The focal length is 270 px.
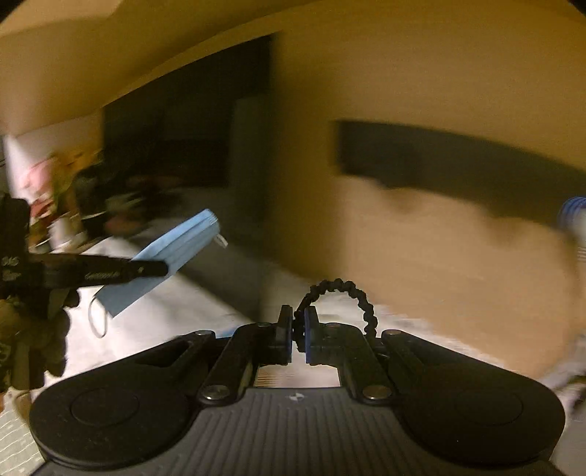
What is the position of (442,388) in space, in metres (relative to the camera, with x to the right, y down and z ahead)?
(0.034, 0.034, 0.050)

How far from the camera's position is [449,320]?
1.211 feet

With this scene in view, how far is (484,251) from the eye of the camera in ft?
0.996

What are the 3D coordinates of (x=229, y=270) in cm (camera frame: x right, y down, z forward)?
(-10.7, 4.2, 41.9)

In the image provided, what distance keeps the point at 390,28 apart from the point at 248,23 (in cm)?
26.6

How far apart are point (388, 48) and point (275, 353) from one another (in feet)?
1.229

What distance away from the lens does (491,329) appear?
32.6 cm

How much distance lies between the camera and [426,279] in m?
0.373

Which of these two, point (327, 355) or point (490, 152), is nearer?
point (327, 355)

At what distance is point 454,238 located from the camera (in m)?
0.327

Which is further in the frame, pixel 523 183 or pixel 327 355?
pixel 523 183

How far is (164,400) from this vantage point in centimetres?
4.6

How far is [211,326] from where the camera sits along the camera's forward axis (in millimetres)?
450

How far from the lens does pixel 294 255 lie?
0.515m

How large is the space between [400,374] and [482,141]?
12.47 inches

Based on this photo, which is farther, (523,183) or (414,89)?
(414,89)

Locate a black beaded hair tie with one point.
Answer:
(344, 287)

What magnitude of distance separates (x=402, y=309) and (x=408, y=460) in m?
0.419

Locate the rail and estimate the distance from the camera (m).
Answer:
(440, 164), 0.294 m

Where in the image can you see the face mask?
(178, 253)
